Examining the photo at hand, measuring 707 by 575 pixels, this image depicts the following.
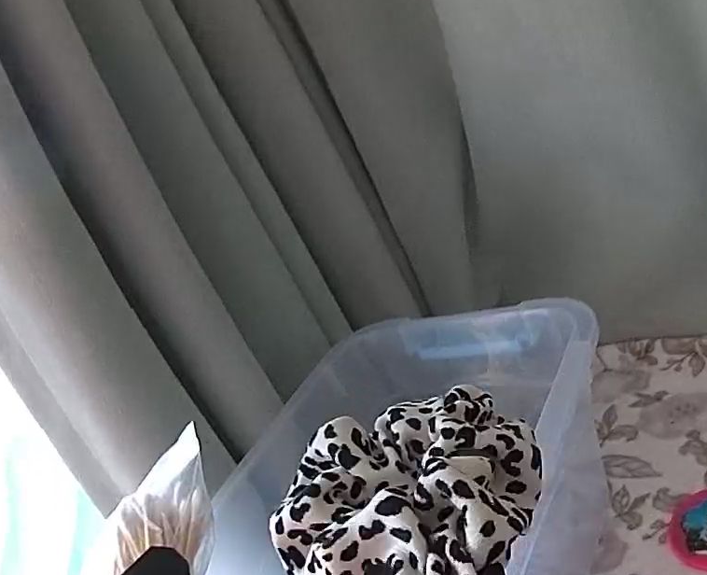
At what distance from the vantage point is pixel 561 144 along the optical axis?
1.429 ft

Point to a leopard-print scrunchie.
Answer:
[407,491]

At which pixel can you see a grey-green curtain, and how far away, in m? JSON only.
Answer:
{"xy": [509, 52], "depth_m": 0.402}

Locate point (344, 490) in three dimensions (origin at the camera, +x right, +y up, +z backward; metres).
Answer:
(-0.003, -0.050, -0.136)

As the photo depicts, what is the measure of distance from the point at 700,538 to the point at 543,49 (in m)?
0.37

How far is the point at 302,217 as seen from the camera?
54.9 centimetres

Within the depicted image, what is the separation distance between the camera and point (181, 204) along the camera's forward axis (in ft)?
1.39

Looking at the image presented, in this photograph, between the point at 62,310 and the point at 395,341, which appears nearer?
the point at 62,310

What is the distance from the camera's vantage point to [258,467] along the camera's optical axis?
1.189ft

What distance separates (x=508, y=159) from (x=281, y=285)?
0.22 metres

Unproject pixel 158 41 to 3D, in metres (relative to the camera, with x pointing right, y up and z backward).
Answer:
(-0.157, 0.203, -0.412)

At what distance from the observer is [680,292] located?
45.9 centimetres

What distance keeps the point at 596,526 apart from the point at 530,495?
272 mm

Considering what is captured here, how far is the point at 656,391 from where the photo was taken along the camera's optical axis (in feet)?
1.50

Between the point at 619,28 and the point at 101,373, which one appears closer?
the point at 101,373

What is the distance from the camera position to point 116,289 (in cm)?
33.3

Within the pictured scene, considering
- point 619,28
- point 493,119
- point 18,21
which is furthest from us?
point 493,119

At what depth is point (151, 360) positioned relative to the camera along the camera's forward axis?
1.126ft

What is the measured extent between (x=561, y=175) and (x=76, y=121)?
36.8 centimetres
